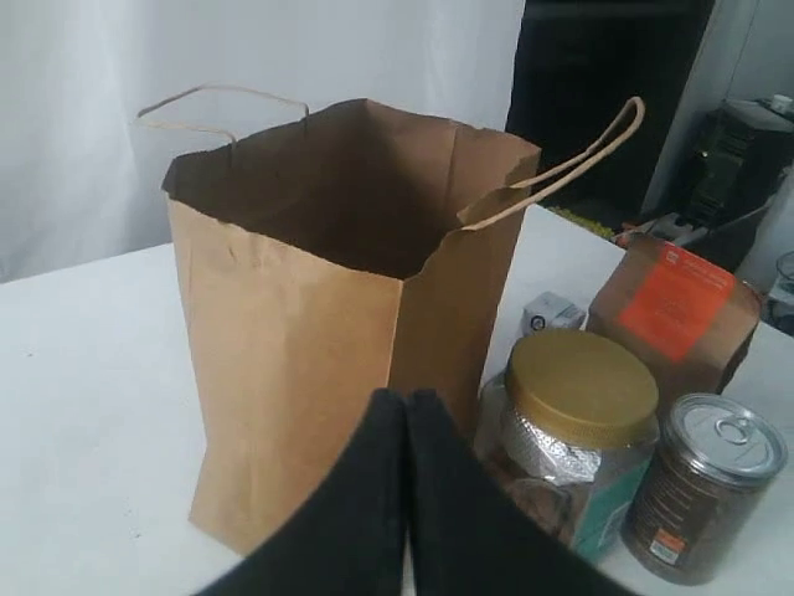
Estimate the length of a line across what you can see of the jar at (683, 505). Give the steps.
Actual size ≈ 13.5 cm
Edge pixels: (645, 566), (745, 409)
Apparent size = √((745 − 645)² + (566 − 409)²) = 186 px
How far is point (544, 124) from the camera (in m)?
2.263
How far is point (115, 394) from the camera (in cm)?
55.2
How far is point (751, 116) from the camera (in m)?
2.384
